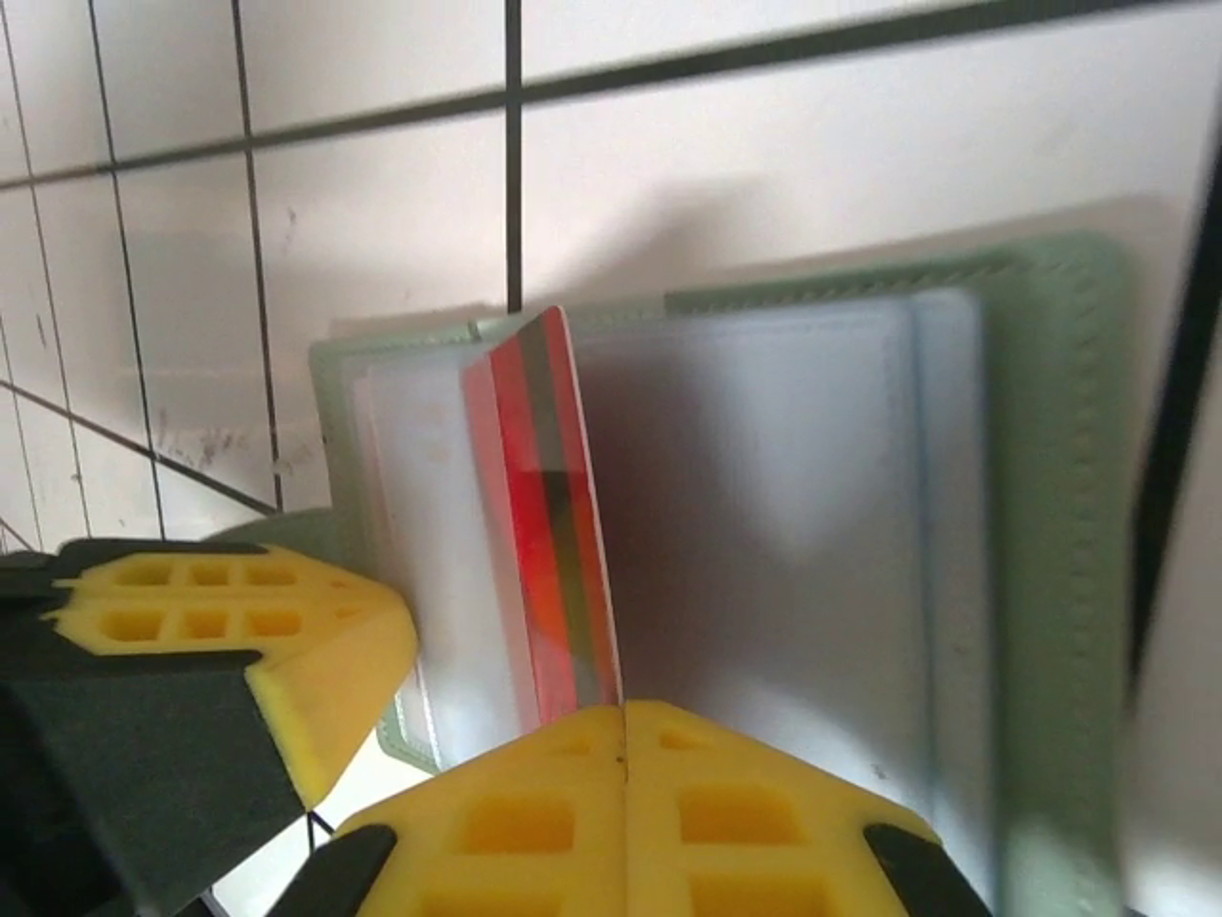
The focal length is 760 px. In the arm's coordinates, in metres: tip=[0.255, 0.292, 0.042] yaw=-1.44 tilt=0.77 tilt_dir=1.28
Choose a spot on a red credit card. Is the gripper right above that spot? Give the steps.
Red credit card: pixel (524, 396)
Going straight down, the gripper lands at: (745, 671)
Error right in the image ≈ -0.034 m
Error up in the image ≈ 0.040 m
Image right, in the arm's axes = (cos(yaw), sin(yaw)) = (cos(-1.44), sin(-1.44)) = (0.130, -0.991)
Image up, in the arm's axes = (-sin(yaw), cos(yaw)) = (0.991, 0.130)
Move = error right × image right + error up × image up = -0.034 × (0.130, -0.991) + 0.040 × (0.991, 0.130) = (0.035, 0.039) m
New position = tip + move = (0.255, 0.292) + (0.035, 0.039) = (0.290, 0.331) m
Distance to move = √(0.035² + 0.039²) = 0.052 m
Lined up (within 0.02 m)? 0.052 ≥ 0.02, so no
